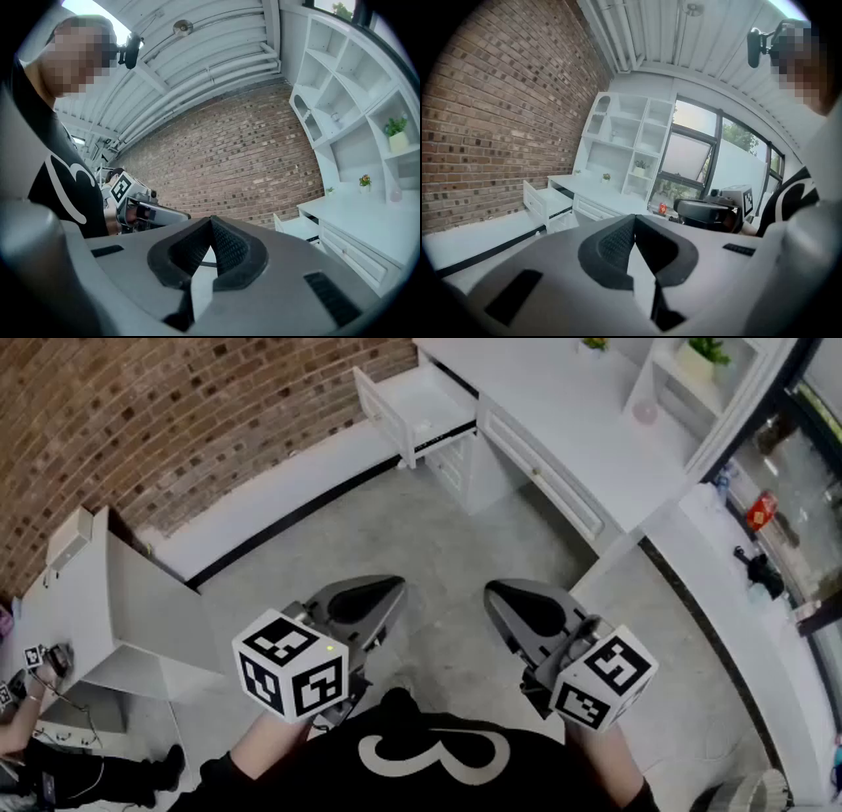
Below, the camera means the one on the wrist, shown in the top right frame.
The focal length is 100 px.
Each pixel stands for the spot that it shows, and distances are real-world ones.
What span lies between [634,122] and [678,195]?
1.39m

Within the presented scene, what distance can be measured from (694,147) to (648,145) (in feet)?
3.22

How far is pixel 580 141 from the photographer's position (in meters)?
1.30

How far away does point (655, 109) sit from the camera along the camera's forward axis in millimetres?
1174

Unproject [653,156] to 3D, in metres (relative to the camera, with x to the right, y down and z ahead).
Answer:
(0.203, -0.112, 0.992)

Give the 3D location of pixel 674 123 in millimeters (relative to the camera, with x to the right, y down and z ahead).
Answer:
(741, -808, 1634)

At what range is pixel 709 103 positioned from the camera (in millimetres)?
1455

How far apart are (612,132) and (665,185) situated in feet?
3.95

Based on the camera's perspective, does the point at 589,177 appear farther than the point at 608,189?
Yes

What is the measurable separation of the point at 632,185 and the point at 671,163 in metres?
0.91

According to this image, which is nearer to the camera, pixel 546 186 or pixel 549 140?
pixel 549 140

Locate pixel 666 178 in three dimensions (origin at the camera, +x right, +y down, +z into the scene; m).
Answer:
(0.545, 0.187, 1.583)

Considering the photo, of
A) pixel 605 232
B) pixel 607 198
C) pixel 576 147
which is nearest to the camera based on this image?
pixel 605 232

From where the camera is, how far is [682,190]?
160.0cm

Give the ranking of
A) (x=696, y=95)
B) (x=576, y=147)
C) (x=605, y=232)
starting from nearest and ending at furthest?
(x=605, y=232) → (x=576, y=147) → (x=696, y=95)

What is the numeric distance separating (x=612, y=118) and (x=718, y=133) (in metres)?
1.81

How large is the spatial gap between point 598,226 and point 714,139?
6.796 ft

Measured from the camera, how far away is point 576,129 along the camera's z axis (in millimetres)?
1161

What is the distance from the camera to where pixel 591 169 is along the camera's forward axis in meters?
1.40

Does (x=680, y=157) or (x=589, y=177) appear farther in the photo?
(x=680, y=157)

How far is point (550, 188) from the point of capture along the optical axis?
844mm

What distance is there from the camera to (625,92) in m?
1.41

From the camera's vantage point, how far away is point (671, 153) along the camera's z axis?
1667mm
